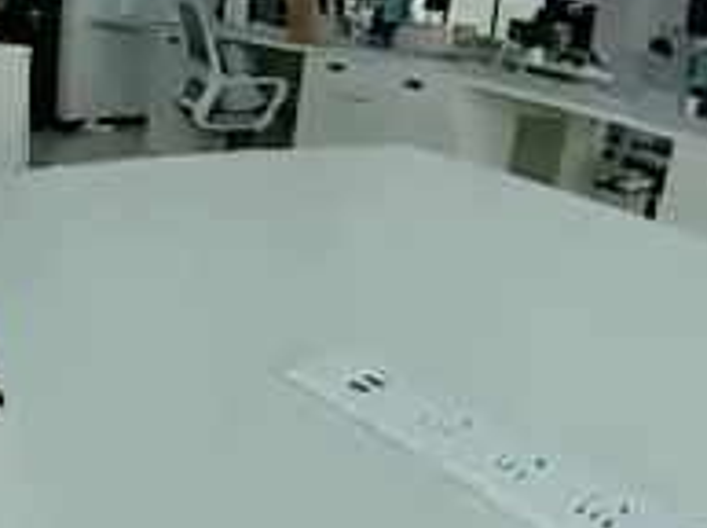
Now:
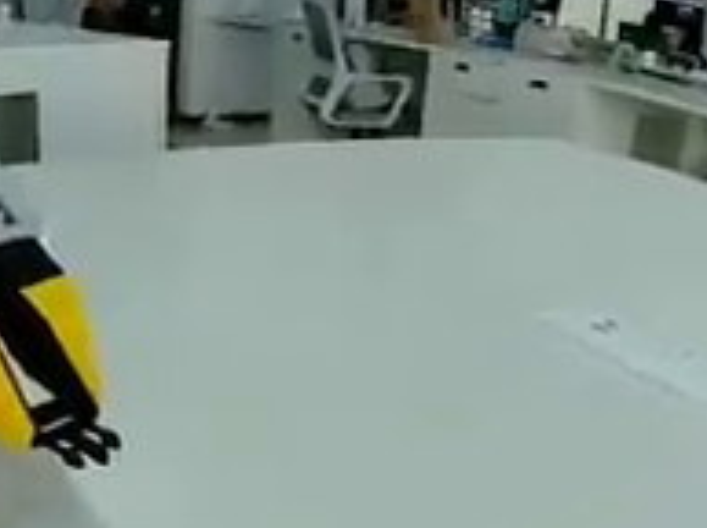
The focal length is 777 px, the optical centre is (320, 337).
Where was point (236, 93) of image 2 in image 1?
[114, 96]
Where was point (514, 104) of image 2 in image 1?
[389, 105]
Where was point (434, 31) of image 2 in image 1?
[311, 31]
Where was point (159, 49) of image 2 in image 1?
[24, 58]
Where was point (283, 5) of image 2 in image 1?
[161, 7]
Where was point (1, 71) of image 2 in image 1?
out of view
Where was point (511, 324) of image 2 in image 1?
[264, 384]
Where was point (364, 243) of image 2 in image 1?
[131, 285]
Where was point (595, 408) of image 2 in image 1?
[330, 499]
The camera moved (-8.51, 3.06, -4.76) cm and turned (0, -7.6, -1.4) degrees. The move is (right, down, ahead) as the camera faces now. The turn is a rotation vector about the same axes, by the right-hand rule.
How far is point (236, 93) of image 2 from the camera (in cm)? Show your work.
Match in image 1: (114, 96)
Lens distortion: too large to triangulate
Depth: about 485.3 cm
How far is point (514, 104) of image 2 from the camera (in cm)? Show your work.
Match in image 1: (389, 105)
Lens distortion: too large to triangulate
Depth: about 282.9 cm
